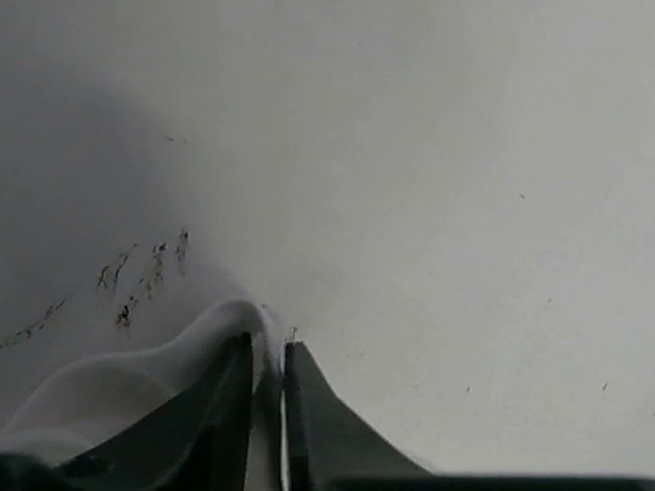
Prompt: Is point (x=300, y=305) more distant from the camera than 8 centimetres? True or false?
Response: true

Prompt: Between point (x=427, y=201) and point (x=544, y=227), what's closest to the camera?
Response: point (x=427, y=201)

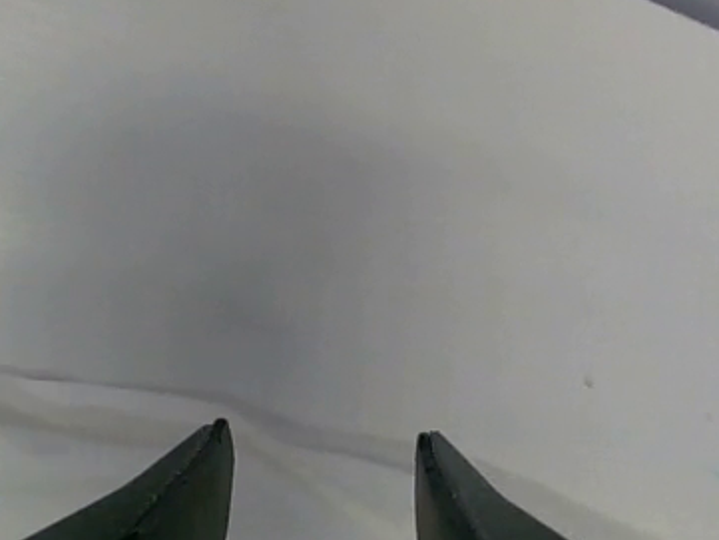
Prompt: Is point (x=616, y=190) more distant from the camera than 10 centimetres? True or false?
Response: true

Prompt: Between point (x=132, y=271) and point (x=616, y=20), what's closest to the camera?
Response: point (x=132, y=271)

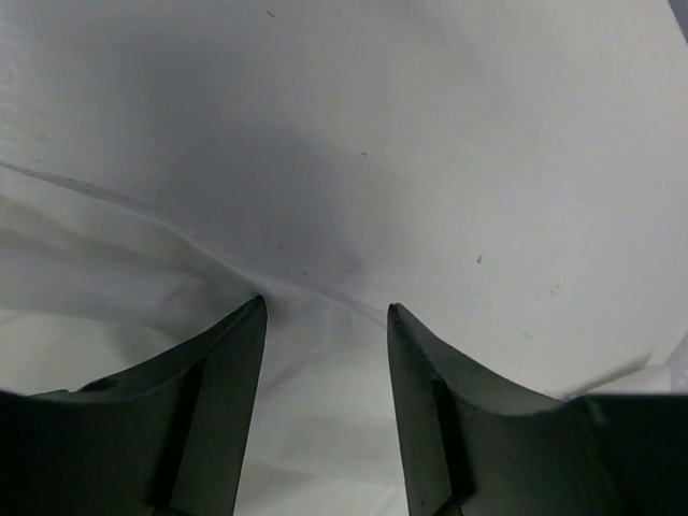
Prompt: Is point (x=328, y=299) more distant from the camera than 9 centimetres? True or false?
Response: true

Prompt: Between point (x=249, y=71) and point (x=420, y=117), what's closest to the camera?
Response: point (x=249, y=71)

